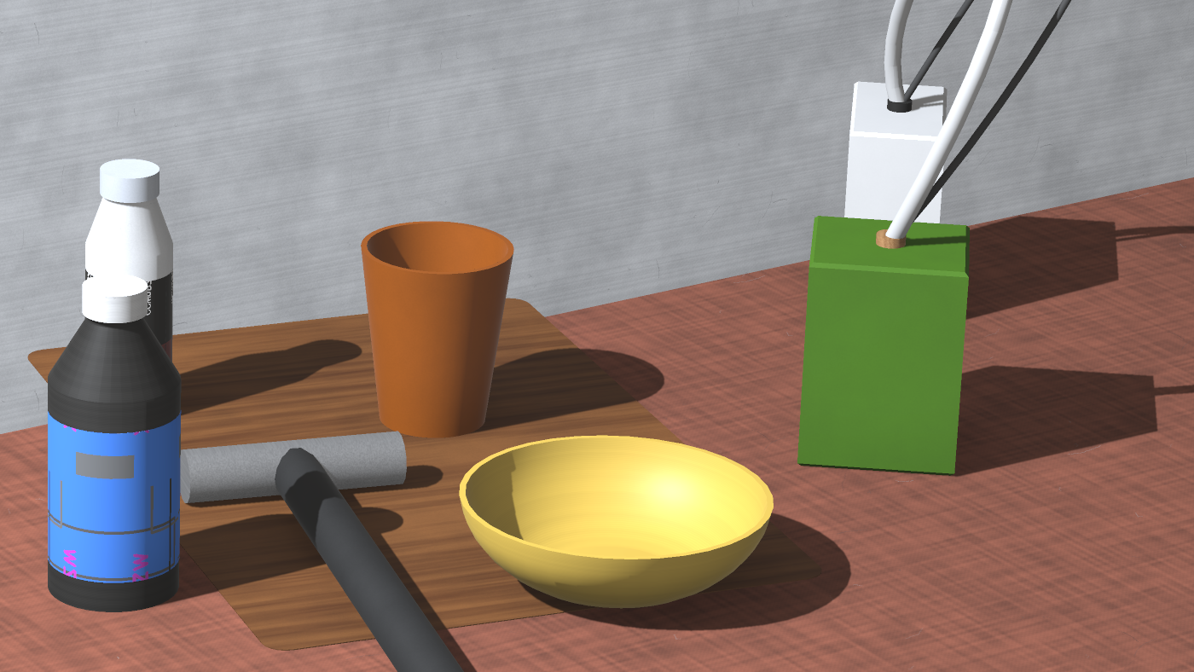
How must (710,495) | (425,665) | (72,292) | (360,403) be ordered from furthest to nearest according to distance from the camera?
(72,292) → (360,403) → (710,495) → (425,665)

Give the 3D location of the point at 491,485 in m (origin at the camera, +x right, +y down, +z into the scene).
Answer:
(-0.051, 0.072, 2.341)

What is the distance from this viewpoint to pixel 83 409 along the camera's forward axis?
223.0 cm

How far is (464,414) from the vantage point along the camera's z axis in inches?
97.55

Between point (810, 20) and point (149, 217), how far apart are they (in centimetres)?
81.5

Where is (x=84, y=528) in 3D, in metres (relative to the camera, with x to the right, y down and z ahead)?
(-0.238, 0.089, 2.251)

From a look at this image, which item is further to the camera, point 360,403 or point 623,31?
point 623,31

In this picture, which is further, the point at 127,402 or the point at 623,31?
the point at 623,31

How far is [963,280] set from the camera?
2420mm

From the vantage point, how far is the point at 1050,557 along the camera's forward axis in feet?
7.77

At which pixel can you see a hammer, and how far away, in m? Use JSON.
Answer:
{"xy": [331, 524], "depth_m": 2.311}

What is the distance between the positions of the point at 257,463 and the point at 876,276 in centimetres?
32.3

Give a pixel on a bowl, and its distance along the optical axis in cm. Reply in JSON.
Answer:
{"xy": [615, 518], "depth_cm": 236.5}

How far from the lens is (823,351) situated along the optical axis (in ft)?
8.00

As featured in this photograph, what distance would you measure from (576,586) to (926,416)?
27.4 cm

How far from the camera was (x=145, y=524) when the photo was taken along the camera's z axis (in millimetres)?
2254

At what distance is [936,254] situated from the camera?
2.44 m

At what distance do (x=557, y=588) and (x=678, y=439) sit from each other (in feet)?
0.80

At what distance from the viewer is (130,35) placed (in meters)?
2.85
